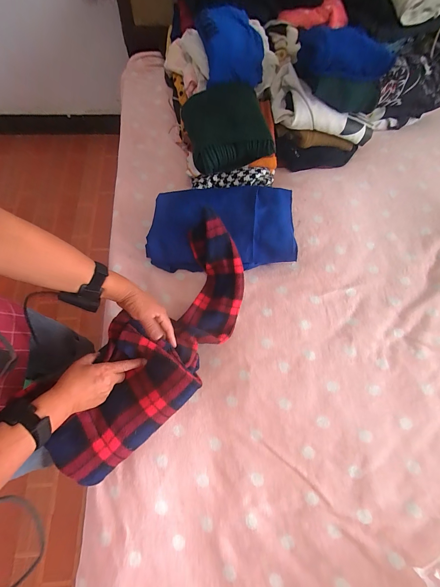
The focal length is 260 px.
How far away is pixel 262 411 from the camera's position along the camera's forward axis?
52.4 cm

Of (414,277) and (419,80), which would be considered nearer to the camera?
(414,277)

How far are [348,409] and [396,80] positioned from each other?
0.873 meters

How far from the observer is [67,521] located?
0.942 meters

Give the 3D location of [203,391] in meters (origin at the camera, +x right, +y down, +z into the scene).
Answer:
(-0.036, 0.213, 0.560)

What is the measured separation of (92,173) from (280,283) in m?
1.279

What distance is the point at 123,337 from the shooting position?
1.571ft

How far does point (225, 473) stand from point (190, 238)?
1.614 feet

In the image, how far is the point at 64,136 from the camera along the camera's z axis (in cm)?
151.6

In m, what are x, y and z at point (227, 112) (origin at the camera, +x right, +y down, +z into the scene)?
(0.018, -0.415, 0.590)

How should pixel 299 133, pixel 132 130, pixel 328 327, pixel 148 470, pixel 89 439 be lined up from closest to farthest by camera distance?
pixel 89 439 < pixel 148 470 < pixel 328 327 < pixel 299 133 < pixel 132 130

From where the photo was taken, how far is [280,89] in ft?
2.173

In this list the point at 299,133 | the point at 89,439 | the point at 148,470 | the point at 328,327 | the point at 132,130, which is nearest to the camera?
the point at 89,439

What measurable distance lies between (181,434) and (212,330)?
0.725 ft

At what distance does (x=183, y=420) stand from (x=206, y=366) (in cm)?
11.9

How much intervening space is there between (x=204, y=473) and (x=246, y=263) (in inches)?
17.65

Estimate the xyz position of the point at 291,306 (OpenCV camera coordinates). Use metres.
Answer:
(0.165, 0.031, 0.596)

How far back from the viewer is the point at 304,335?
22.36 inches

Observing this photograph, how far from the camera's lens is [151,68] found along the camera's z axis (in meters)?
0.949

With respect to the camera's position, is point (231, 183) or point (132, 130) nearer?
point (231, 183)

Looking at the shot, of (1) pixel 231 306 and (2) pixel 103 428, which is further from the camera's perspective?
(1) pixel 231 306

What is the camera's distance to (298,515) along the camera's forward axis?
46.7 cm

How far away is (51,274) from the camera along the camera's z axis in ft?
1.287
